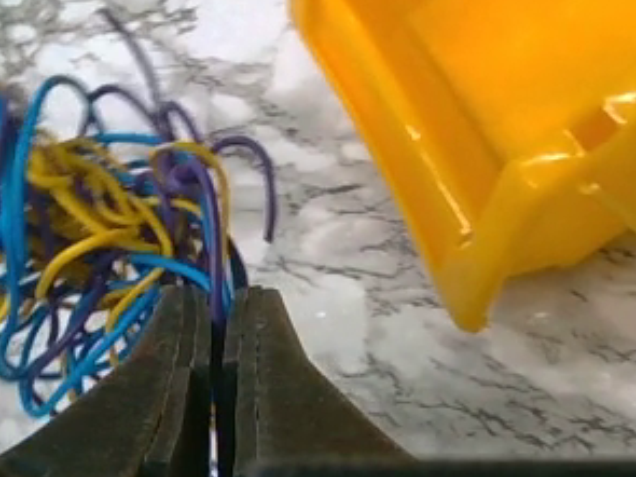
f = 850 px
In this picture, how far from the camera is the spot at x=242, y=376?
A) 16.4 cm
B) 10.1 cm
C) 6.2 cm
B
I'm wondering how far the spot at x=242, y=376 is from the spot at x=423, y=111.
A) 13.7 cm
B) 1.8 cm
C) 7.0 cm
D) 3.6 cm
A
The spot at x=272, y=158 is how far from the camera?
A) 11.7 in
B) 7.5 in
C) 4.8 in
A
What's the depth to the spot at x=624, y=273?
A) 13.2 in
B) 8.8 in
B
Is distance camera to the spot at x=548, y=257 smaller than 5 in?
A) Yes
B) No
B
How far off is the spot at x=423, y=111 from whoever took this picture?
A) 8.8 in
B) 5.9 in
A
